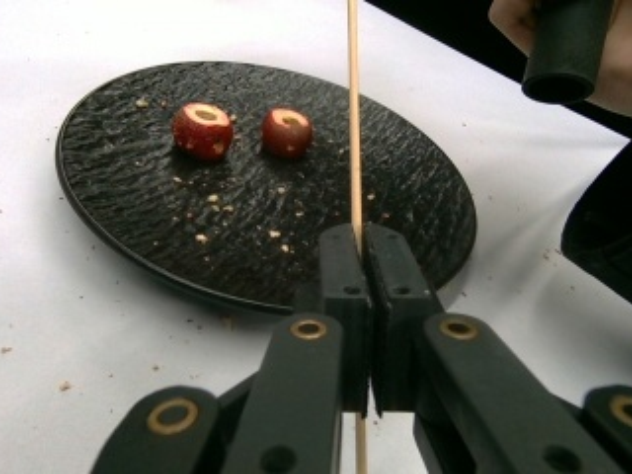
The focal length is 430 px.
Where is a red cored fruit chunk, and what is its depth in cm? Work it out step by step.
Pixel: (202, 123)
Endpoints: (172, 131), (232, 131)
Span in the image = 232 - 172 = 60 px
True span ~ 2.9 cm
Depth = focal length * true span / span in the image = 430 * 2.9 / 60 = 20.8 cm
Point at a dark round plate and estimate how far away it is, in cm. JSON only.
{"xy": [220, 224], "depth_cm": 18.8}
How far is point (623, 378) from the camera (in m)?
0.20
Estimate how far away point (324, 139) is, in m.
0.27
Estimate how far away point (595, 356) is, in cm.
20.2
